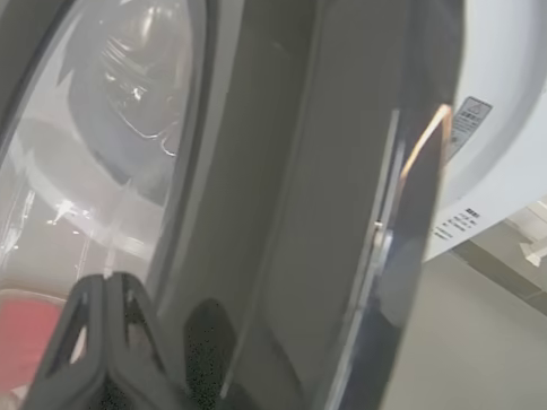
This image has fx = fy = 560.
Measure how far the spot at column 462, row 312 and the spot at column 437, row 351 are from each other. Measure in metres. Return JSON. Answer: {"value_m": 0.20}
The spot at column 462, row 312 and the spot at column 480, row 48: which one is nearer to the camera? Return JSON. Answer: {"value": "spot at column 480, row 48"}
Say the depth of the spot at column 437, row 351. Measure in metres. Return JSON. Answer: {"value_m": 1.43}
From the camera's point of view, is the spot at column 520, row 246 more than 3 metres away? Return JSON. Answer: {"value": false}
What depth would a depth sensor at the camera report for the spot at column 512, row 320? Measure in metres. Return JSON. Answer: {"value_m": 1.74}
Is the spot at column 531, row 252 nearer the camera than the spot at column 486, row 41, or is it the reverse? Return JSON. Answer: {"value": "spot at column 486, row 41"}
